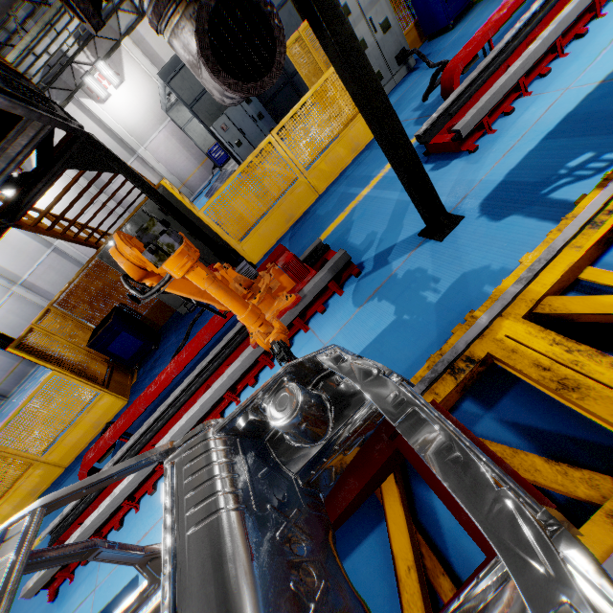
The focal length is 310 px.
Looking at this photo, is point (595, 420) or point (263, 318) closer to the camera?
point (595, 420)

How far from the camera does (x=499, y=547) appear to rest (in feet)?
3.18

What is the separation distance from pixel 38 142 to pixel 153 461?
3.90 meters

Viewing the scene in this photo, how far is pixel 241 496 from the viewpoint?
1522 millimetres

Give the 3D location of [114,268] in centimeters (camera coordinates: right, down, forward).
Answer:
(-416, -82, 664)

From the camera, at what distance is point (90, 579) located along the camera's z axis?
12.5 ft

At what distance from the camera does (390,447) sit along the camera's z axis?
1964 millimetres

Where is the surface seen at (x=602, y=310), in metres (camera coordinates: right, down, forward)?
(1.80, 0.03, 1.86)

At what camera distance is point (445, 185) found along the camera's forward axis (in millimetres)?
3869

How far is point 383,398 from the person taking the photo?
1.55 meters

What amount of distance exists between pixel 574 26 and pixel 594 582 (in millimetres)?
5854

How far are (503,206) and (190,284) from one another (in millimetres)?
3156

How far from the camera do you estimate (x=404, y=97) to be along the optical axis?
6.61 metres

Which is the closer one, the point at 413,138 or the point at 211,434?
the point at 211,434

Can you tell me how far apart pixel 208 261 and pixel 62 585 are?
5.88m

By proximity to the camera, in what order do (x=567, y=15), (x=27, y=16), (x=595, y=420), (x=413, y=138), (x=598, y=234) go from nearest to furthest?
1. (x=595, y=420)
2. (x=598, y=234)
3. (x=567, y=15)
4. (x=413, y=138)
5. (x=27, y=16)

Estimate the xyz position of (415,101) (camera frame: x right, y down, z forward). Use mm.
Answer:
(2167, -4095, 6109)

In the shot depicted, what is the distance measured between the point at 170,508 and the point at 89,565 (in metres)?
4.09

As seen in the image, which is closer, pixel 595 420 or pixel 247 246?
pixel 595 420

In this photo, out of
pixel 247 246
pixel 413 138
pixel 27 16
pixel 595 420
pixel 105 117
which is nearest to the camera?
pixel 595 420

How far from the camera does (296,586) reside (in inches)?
50.0

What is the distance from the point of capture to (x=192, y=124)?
18.6 m

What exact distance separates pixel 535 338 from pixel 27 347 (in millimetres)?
7712
